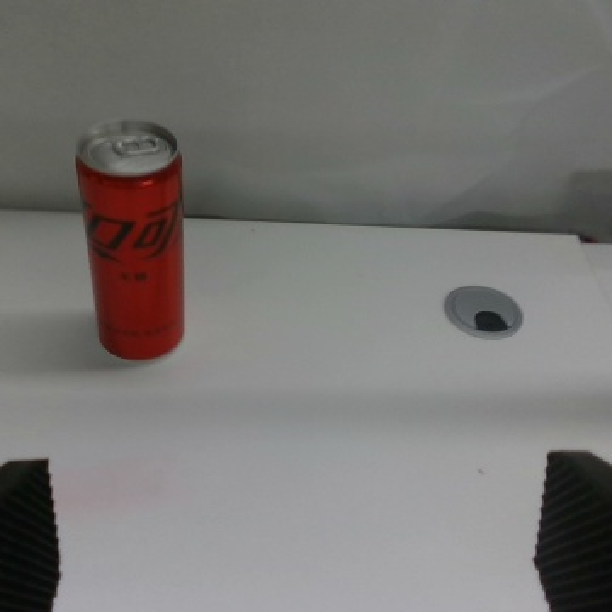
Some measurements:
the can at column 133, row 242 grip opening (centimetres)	5.4
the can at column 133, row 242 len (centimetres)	15.1
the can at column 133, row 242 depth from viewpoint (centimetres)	42.7
